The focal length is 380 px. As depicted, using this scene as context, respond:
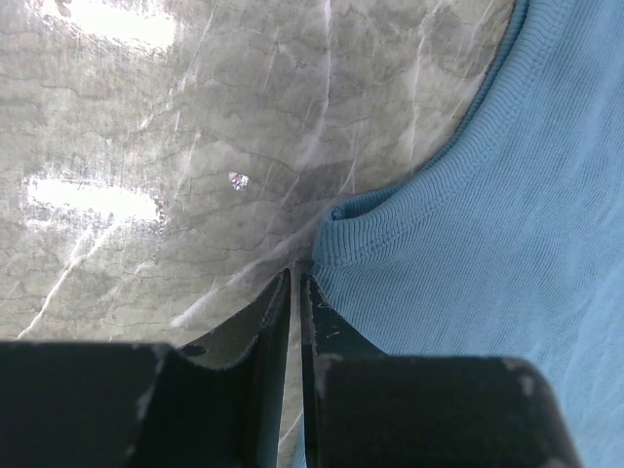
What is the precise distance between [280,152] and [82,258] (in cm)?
8.1

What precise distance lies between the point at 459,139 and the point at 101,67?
0.125 metres

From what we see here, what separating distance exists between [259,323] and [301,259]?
0.063 metres

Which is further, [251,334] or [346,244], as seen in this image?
[346,244]

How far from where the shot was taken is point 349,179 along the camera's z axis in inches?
5.71

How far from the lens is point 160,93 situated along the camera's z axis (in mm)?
120

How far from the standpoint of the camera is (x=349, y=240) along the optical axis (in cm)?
14.8

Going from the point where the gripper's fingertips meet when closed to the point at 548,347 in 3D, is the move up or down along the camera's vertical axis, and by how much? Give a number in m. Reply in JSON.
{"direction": "down", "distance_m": 0.044}

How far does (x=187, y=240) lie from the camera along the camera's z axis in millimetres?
142

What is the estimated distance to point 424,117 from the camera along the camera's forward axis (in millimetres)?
141

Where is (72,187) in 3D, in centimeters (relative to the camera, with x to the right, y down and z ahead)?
(-8.0, -1.6, 12.6)

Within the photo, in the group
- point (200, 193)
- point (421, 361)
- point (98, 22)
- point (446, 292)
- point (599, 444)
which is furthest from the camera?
point (599, 444)

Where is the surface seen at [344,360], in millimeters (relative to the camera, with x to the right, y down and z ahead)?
(3, 11, 33)

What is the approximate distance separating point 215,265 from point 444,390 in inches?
4.97

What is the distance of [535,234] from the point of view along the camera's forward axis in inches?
6.94

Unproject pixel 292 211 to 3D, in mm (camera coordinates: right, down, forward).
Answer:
(-7, -10, 145)

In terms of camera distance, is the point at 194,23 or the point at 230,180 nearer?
the point at 194,23

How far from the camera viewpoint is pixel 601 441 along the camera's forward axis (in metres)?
0.258

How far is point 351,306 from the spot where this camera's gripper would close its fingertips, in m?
0.034

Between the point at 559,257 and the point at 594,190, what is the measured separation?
35mm

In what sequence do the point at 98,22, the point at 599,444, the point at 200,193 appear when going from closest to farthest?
1. the point at 98,22
2. the point at 200,193
3. the point at 599,444

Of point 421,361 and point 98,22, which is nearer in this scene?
point 421,361

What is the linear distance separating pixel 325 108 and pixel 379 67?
0.023 meters

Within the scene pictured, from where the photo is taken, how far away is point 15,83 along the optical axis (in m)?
0.112

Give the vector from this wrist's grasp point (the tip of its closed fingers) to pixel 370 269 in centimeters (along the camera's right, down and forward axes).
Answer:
(3.1, -0.4, 1.3)

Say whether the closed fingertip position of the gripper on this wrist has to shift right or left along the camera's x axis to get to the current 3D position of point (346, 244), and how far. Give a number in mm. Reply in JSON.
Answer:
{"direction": "right", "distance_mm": 20}

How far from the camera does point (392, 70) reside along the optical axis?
13.2cm
